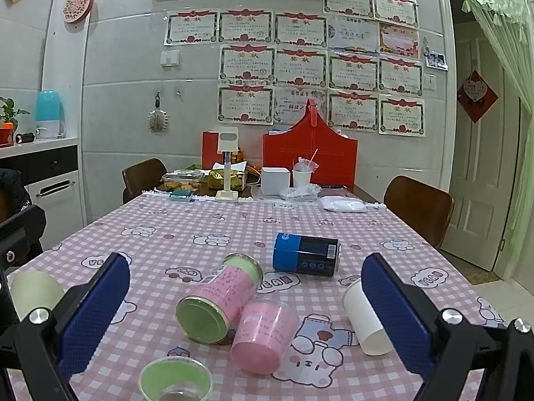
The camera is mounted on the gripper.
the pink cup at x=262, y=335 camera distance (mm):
253
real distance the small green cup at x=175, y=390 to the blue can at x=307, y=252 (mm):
303
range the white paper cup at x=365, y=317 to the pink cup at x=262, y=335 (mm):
128
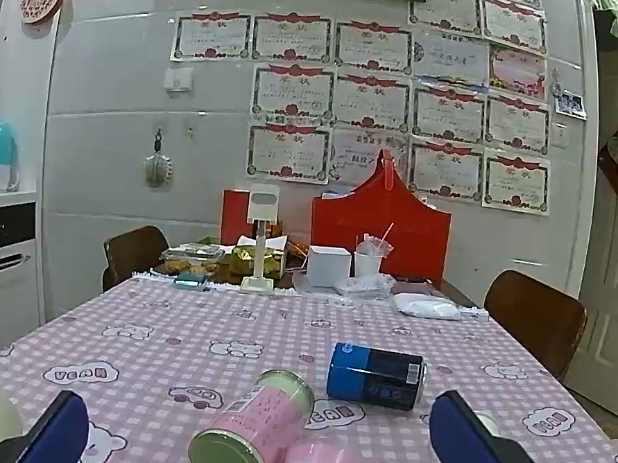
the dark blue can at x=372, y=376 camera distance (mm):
464
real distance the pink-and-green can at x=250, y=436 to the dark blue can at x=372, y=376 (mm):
206
